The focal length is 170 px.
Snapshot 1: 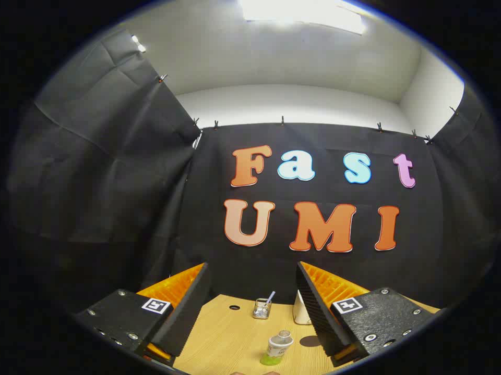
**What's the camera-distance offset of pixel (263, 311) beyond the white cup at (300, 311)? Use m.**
0.093

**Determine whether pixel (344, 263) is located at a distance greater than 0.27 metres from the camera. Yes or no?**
yes

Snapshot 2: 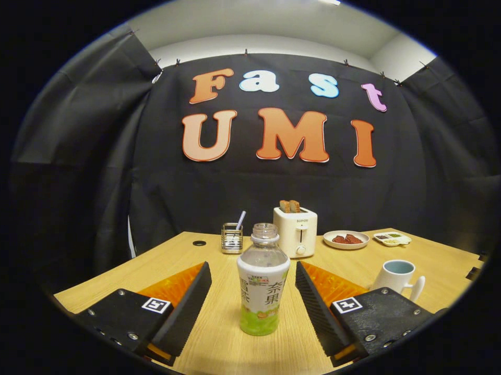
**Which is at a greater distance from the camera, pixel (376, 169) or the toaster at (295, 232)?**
pixel (376, 169)

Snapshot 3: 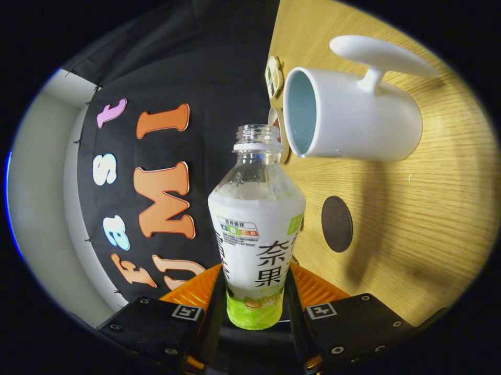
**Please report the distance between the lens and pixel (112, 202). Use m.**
0.611

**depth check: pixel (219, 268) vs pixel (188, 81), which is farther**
pixel (188, 81)

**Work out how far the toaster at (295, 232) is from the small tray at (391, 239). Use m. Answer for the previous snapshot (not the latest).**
0.435

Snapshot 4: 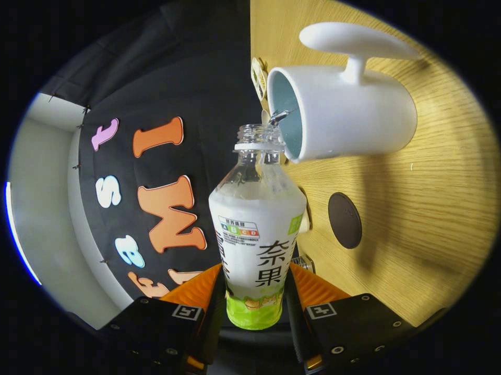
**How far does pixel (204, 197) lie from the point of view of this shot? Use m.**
0.619

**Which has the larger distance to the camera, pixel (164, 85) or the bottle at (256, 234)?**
pixel (164, 85)

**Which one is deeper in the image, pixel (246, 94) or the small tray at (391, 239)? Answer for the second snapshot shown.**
pixel (246, 94)

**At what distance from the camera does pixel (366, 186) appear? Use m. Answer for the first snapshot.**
0.762

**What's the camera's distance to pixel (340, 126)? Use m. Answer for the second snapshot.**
0.675

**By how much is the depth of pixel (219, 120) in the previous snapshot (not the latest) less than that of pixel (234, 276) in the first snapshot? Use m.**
0.184

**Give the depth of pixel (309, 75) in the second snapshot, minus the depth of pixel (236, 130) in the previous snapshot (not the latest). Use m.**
0.090

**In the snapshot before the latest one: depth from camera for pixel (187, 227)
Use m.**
0.619

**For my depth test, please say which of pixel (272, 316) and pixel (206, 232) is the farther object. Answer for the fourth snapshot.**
pixel (206, 232)

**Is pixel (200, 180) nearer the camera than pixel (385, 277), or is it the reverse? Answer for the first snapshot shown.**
pixel (385, 277)

